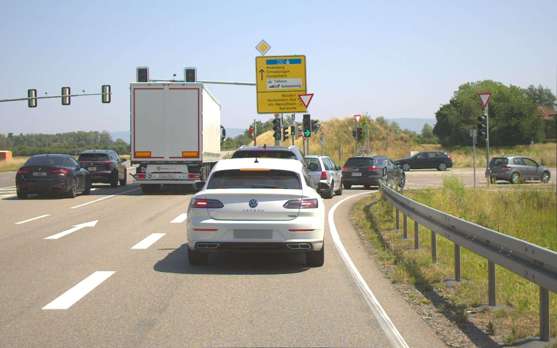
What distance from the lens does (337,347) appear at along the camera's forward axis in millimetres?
7854

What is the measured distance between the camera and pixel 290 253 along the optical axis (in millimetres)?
12521

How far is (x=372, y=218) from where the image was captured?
23.1 m

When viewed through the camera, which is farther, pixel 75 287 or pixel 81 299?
pixel 75 287

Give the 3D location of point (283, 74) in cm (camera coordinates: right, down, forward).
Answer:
(38, -501, 5205)

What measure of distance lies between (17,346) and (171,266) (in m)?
5.15

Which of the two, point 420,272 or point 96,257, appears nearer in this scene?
point 420,272

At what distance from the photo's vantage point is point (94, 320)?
9.01 meters

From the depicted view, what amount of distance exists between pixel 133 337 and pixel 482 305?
12.6 feet

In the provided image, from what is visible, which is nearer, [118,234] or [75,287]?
[75,287]

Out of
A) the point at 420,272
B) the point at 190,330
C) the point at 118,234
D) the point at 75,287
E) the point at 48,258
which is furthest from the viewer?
the point at 118,234

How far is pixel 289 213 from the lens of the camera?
1236 cm

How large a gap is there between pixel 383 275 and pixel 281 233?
4.67 ft

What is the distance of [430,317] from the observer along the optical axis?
9.51 metres

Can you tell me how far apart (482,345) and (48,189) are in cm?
2547

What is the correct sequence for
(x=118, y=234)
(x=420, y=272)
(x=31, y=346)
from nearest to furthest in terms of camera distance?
(x=31, y=346)
(x=420, y=272)
(x=118, y=234)

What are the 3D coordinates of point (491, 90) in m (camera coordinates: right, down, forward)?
(10.08, -3.71, 46.68)

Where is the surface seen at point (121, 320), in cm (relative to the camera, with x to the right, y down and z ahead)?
(-140, 135, 901)

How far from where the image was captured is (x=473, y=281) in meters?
12.1

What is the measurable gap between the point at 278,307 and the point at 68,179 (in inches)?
915

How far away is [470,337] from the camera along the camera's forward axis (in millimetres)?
8386

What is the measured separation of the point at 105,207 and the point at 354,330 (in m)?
19.9

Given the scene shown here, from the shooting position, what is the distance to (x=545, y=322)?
922 cm
